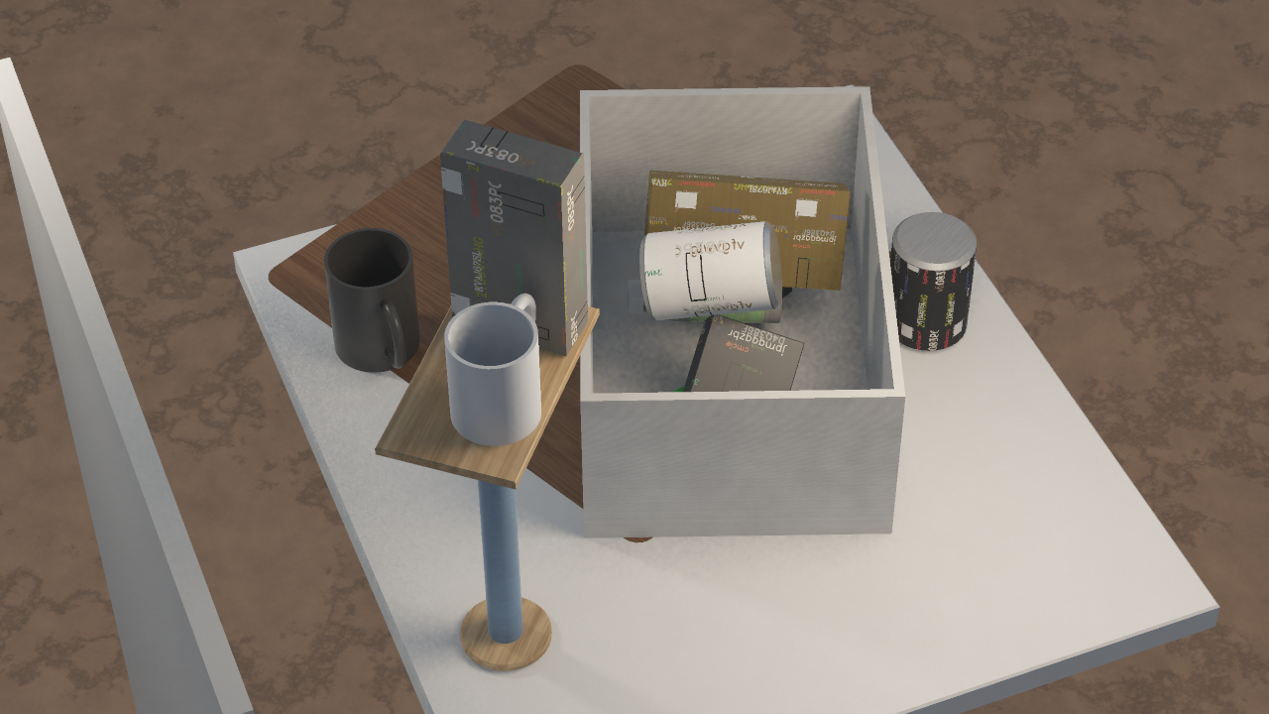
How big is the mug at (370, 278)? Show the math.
Physical size ≈ 12.8 cm
Opposite edges: (364, 228), (381, 371)
Size in the image = √((381 - 364)² + (371 - 228)²) = 144 px
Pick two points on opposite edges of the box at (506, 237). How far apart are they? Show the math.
Physical size ≈ 10.3 cm
Opposite edges: (446, 239), (585, 236)
Size in the image = √((585 - 446)² + (239 - 236)²) = 139 px
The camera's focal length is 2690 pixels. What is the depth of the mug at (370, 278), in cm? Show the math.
Distance from the camera = focal length × physical size / size in the image = 2690 × 12.8 / 144 = 239.1 cm
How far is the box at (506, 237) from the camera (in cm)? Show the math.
Distance from the camera = focal length × physical size / size in the image = 2690 × 10.3 / 139 = 199.3 cm
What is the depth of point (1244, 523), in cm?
342.0
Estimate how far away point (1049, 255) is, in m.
3.759
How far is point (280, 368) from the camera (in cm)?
243.2
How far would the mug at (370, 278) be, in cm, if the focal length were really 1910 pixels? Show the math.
Distance from the camera = focal length × physical size / size in the image = 1910 × 12.8 / 144 = 169.8 cm
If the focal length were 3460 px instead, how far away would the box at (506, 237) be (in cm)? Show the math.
Distance from the camera = focal length × physical size / size in the image = 3460 × 10.3 / 139 = 256.4 cm
